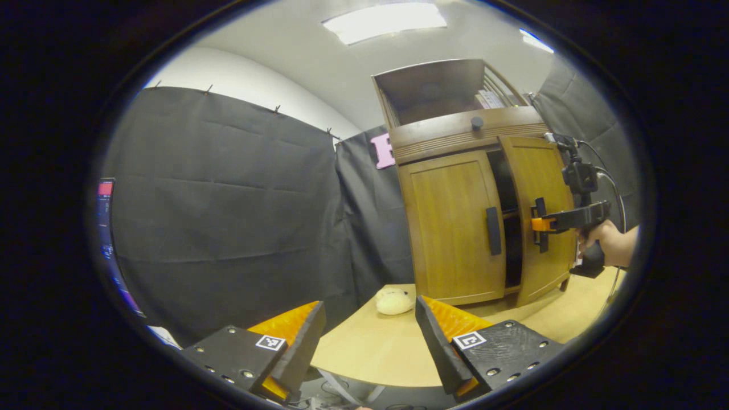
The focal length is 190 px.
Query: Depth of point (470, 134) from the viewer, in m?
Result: 0.482 m
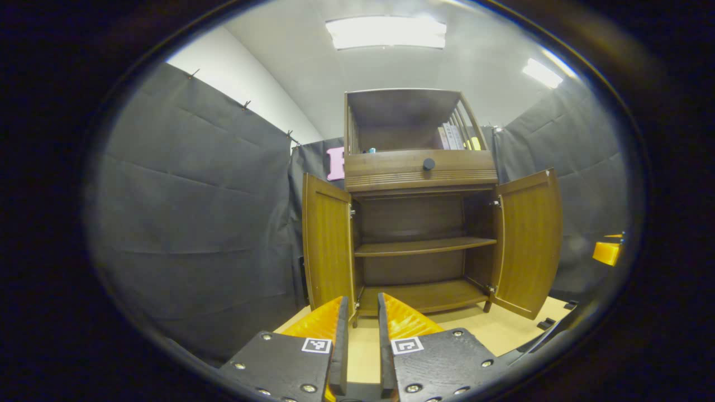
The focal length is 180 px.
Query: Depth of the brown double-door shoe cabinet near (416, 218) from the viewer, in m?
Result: 0.816 m
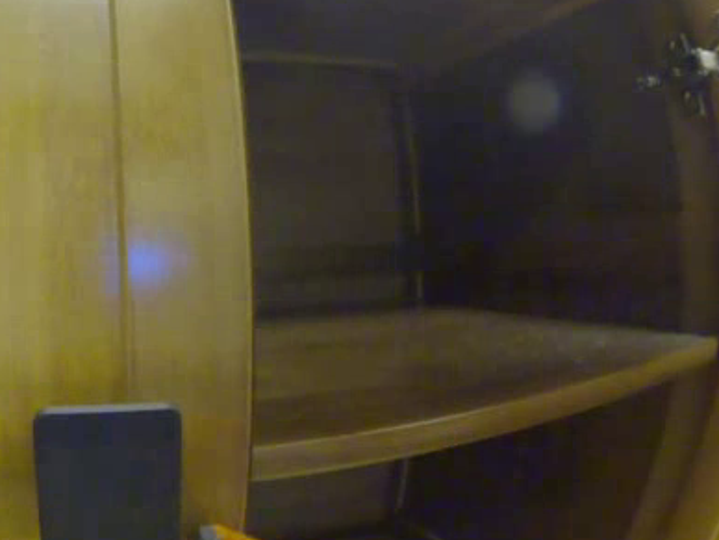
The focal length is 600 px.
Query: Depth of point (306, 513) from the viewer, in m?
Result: 0.585 m
